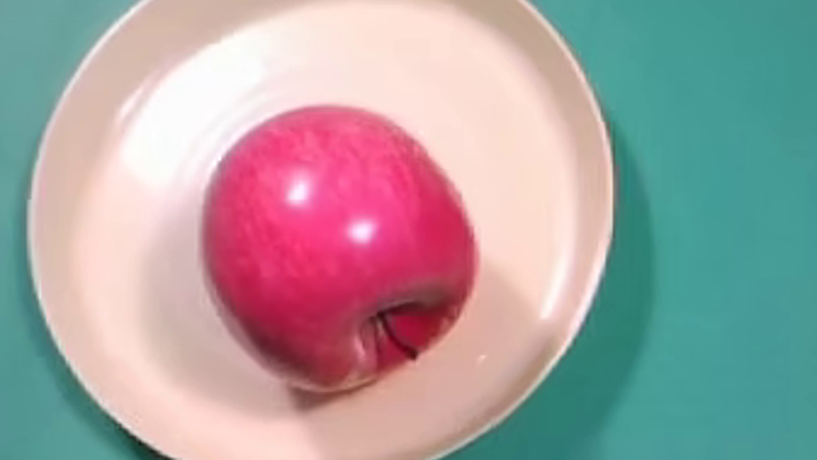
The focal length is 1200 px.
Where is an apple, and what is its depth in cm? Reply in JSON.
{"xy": [341, 244], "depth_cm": 30.2}
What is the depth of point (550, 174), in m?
0.376
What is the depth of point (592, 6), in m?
0.396
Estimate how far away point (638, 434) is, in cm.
36.2
